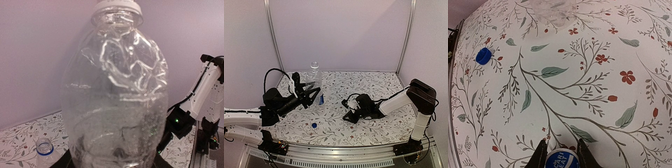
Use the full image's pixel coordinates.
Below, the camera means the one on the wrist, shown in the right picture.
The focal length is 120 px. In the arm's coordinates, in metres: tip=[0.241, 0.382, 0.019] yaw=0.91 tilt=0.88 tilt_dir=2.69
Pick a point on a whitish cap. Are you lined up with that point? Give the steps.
Whitish cap: pixel (561, 160)
Going straight down, the gripper lands at: (565, 143)
Gap right in the image ~ 0.004 m
Gap up in the image ~ -0.011 m
Image right, in the arm's axes = (cos(yaw), sin(yaw)) = (cos(0.91), sin(0.91)) = (0.614, 0.790)
Image up, in the arm's axes = (-sin(yaw), cos(yaw)) = (-0.790, 0.614)
Move = gap right * image right + gap up * image up = 0.004 * (0.614, 0.790) + (-0.011) * (-0.790, 0.614) = (0.011, -0.004) m
Target = tip + move = (0.241, 0.382) + (0.011, -0.004) = (0.252, 0.378) m
Distance to move = sqrt(0.011**2 + (-0.004)**2) = 0.012 m
Lined up (within 0.02 m)? 0.012 < 0.02, so yes
